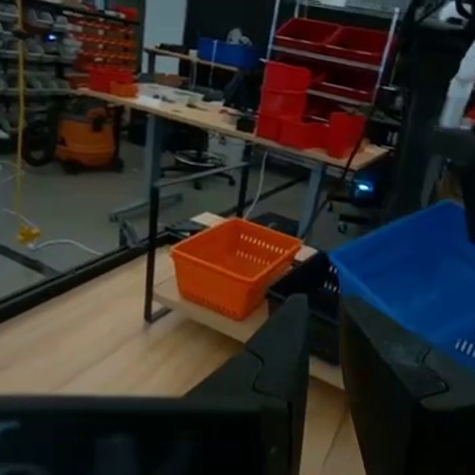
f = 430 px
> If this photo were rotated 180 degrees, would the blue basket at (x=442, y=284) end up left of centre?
Yes.
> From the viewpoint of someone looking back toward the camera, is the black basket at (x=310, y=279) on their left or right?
Left.
